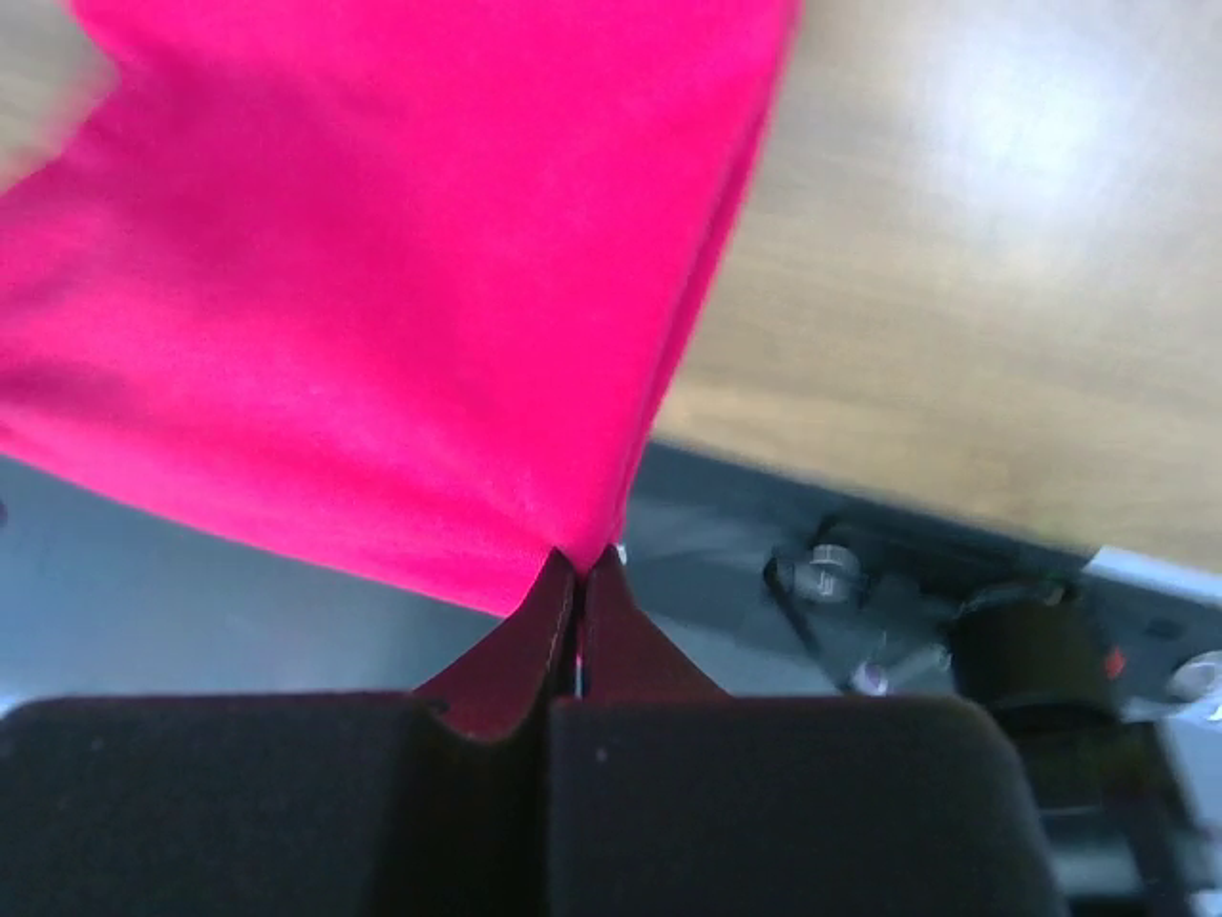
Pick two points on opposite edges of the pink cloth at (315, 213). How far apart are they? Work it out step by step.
Actual size ~ 21.5 cm
Edge pixels: (70, 143), (692, 321)
Size in pixels = sqrt((692 - 70)**2 + (321 - 143)**2) = 647 px
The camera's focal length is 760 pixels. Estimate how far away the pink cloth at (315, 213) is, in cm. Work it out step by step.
Depth = focal length * actual size / size in pixels = 760 * 21.5 / 647 = 25.3 cm
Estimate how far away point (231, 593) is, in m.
0.459
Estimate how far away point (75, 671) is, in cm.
56.9
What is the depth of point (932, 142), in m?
0.218
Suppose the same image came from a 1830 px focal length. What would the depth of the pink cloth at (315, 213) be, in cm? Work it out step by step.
Depth = focal length * actual size / size in pixels = 1830 * 21.5 / 647 = 60.8 cm
